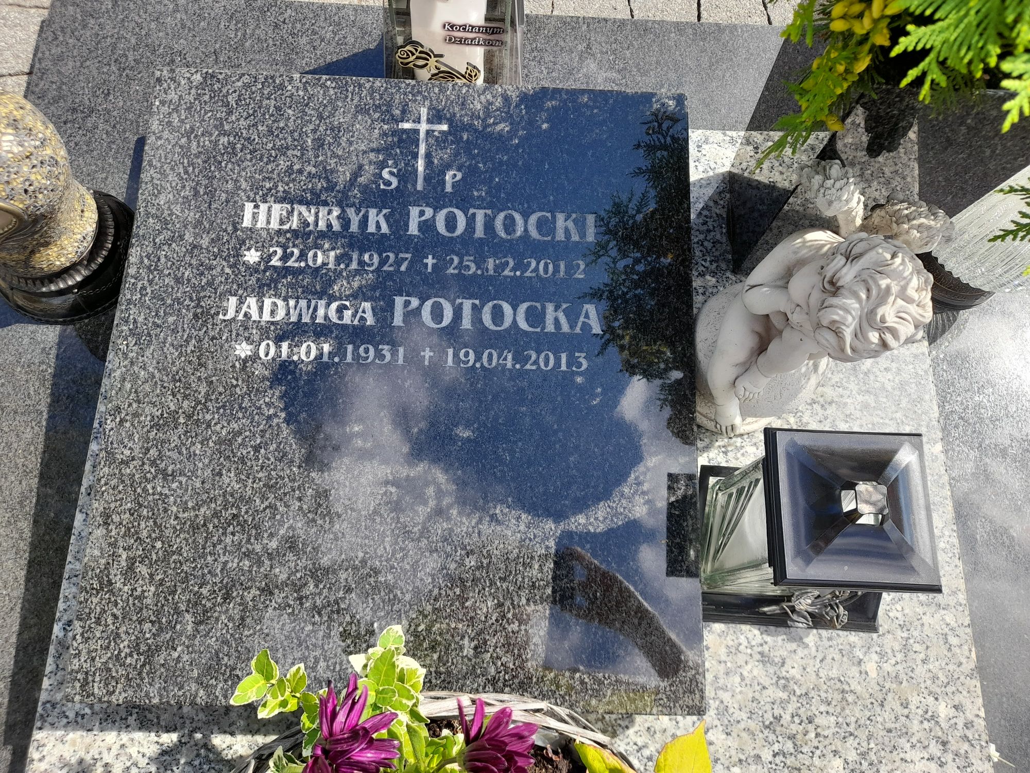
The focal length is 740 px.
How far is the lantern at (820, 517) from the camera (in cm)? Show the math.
Endpoints: (702, 529), (933, 529)
Actual size ≈ 16.3 cm
Size in the image = 933 - 702 = 231 px
Distance = focal length × actual size / size in the image = 740 × 16.3 / 231 = 52.2 cm
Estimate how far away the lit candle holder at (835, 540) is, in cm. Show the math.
Endpoints: (701, 528), (933, 528)
Actual size ≈ 16.3 cm
Size in the image = 933 - 701 = 232 px
Distance = focal length × actual size / size in the image = 740 × 16.3 / 232 = 52.0 cm
